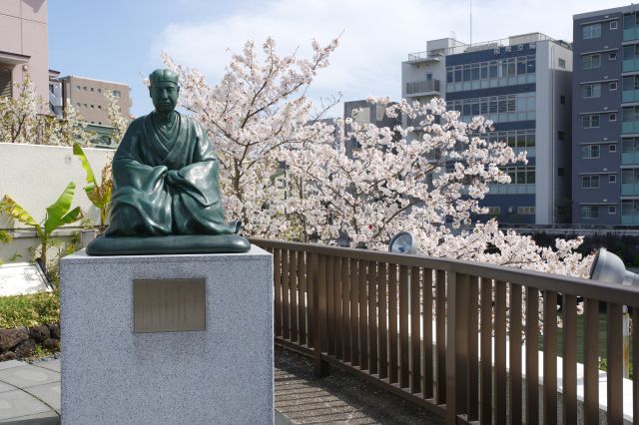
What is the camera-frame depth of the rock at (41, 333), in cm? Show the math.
Opposite edges: (29, 335), (50, 330)
Physical size across the line of sight ≈ 23.0 cm
Size in pixels = √((50 - 29)² + (335 - 330)²) = 22 px
Focal length ≈ 620 px
Distance = focal length · physical size / size in pixels = 620 · 23.0 / 22 = 648.2 cm
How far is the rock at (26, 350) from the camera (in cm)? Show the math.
Opposite edges: (15, 353), (35, 345)
Physical size across the line of sight ≈ 24.3 cm
Size in pixels = √((35 - 15)² + (353 - 345)²) = 22 px
Distance = focal length · physical size / size in pixels = 620 · 24.3 / 22 = 684.8 cm
